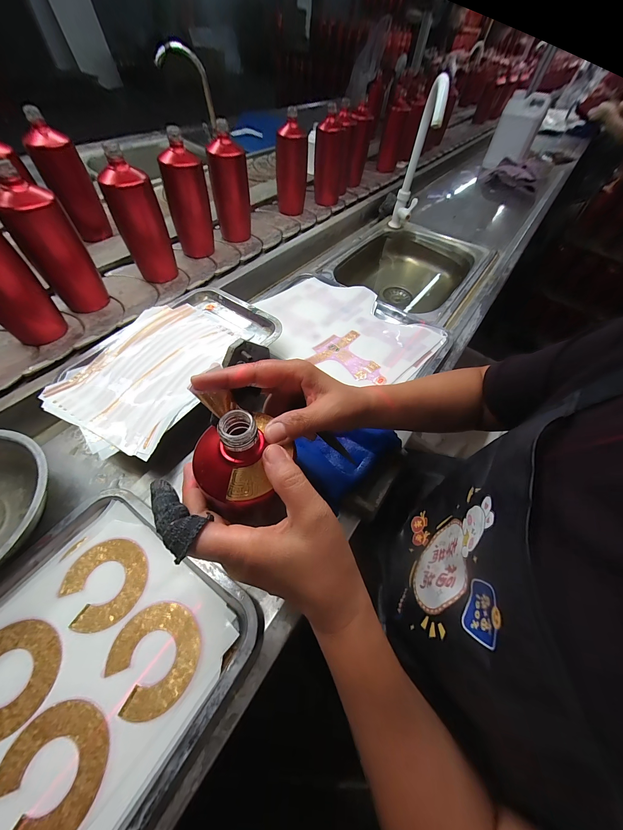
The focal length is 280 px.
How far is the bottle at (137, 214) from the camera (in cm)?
52.4
